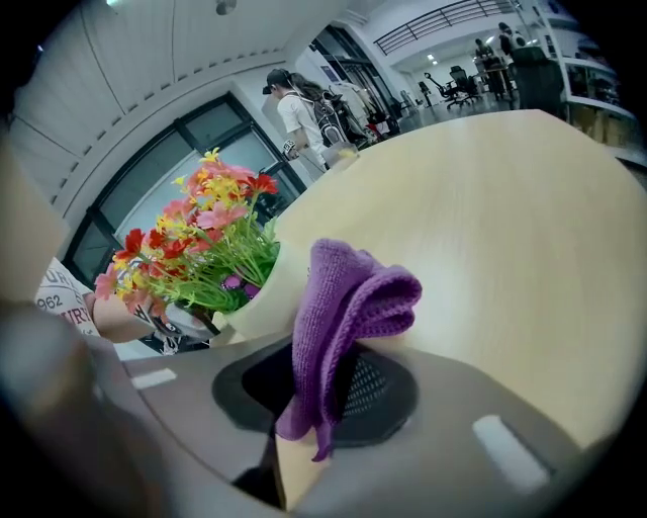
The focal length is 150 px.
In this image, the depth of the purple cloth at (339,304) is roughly 8 centimeters.
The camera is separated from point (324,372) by 8 centimeters.
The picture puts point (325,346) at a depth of 8 centimeters.
